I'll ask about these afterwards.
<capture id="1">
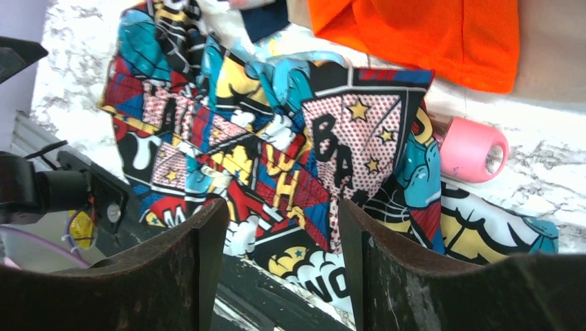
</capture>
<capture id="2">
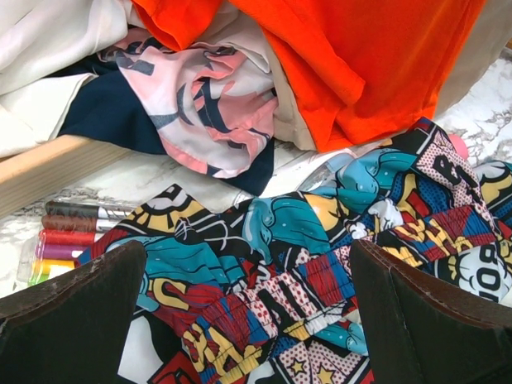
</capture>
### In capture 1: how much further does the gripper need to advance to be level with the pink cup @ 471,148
Approx. 0.056 meters.

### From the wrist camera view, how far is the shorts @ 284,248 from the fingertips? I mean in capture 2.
It measures 0.162 meters.

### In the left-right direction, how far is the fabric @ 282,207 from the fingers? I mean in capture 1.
0.004 meters left, approximately.

